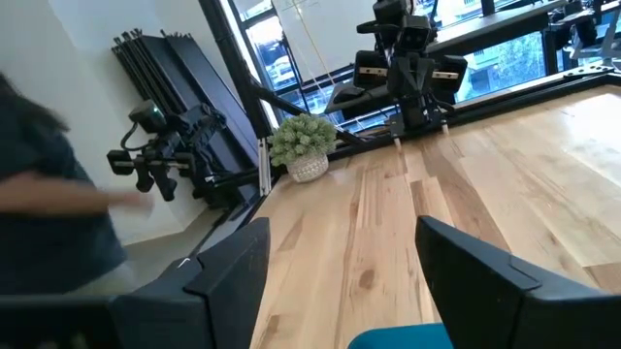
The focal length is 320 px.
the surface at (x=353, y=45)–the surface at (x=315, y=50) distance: 0.39 m
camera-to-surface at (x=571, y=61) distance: 2.82 m
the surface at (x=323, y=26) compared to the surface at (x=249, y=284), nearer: the surface at (x=249, y=284)
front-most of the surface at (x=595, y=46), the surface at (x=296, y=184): the surface at (x=296, y=184)
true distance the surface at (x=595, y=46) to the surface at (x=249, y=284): 3.72 m
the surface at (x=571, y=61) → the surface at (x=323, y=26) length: 2.30 m
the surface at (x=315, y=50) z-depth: 3.25 m
